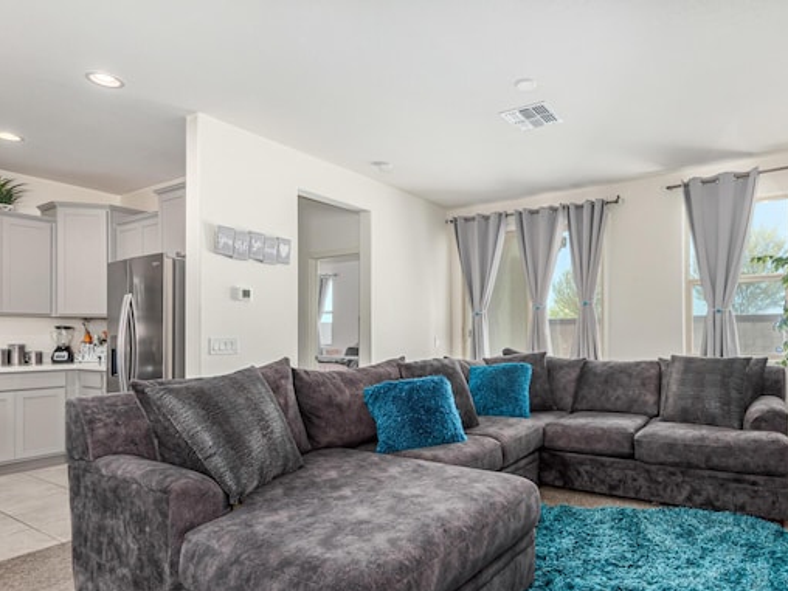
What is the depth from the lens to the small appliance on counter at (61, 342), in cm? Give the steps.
Opposite edges: (62, 325), (62, 364)
True span across the line of sight ≈ 38.1 cm
Span in the image = 364 - 325 = 39 px
Focal length ≈ 510 px
Distance = focal length · true span / span in the image = 510 · 38.1 / 39 = 498.2 cm
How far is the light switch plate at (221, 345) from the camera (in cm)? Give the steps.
Opposite edges: (208, 346), (238, 346)
True span across the line of sight ≈ 20.8 cm
Span in the image = 238 - 208 = 30 px
Distance = focal length · true span / span in the image = 510 · 20.8 / 30 = 353.6 cm
